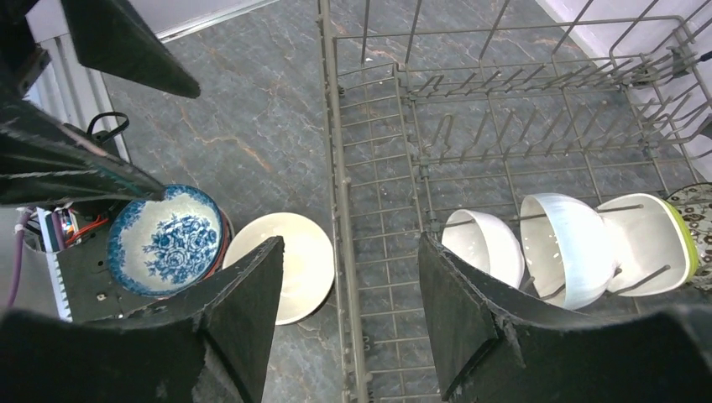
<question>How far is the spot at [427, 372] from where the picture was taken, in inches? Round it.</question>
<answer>It's about 16 inches away.</answer>
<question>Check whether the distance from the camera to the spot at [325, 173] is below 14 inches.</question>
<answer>No.</answer>
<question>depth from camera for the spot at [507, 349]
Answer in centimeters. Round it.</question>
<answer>Its depth is about 6 centimeters.</answer>
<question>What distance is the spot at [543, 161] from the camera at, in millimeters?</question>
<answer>About 511 millimeters.</answer>
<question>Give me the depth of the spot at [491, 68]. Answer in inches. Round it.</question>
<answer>Depth: 22 inches.</answer>
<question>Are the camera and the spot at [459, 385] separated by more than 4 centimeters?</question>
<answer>Yes.</answer>
